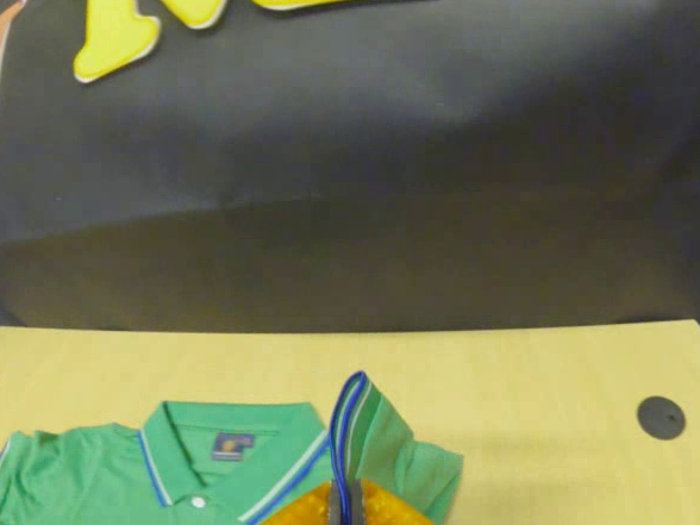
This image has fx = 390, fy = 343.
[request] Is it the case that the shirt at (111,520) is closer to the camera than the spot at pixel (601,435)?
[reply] Yes.
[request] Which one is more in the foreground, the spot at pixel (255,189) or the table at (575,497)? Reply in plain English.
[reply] Going with the table at (575,497).
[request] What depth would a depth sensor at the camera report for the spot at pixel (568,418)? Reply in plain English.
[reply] Close to 25.5 cm.
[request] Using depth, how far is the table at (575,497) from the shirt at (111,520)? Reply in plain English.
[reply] Estimated: 35.2 cm.
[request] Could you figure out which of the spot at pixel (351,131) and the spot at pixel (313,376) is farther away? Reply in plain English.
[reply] It's the spot at pixel (313,376).
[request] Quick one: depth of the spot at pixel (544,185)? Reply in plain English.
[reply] 25.6 cm from the camera.
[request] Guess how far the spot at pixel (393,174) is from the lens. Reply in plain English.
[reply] 26.9 cm.
